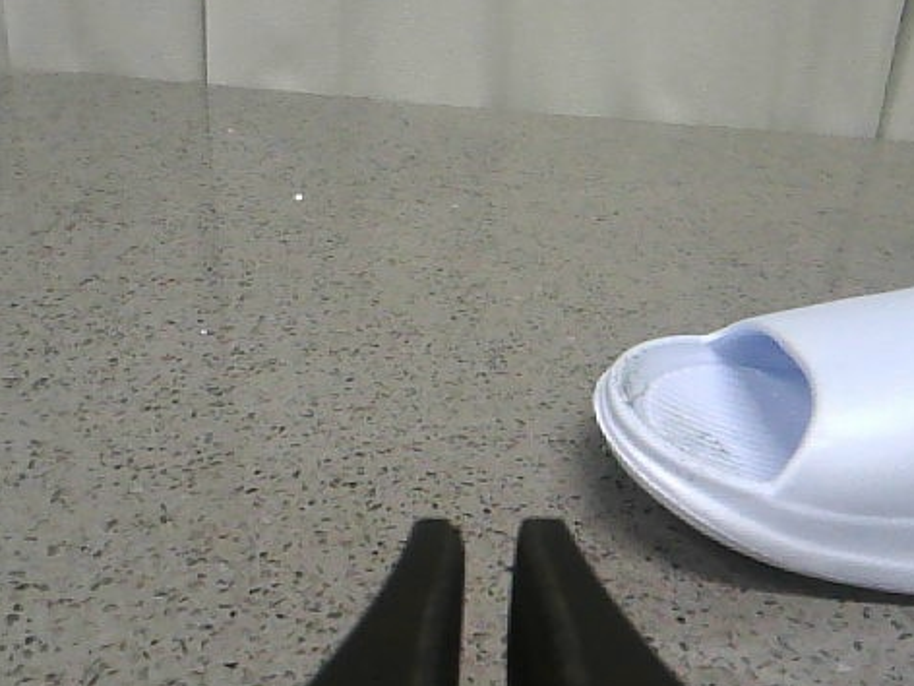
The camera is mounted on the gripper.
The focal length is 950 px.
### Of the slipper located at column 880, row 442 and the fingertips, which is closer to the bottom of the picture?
the fingertips

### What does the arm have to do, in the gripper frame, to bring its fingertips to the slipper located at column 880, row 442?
right 9.2 centimeters; down 3.4 centimeters; forward 10.0 centimeters

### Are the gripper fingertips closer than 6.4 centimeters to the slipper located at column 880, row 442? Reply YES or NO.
NO

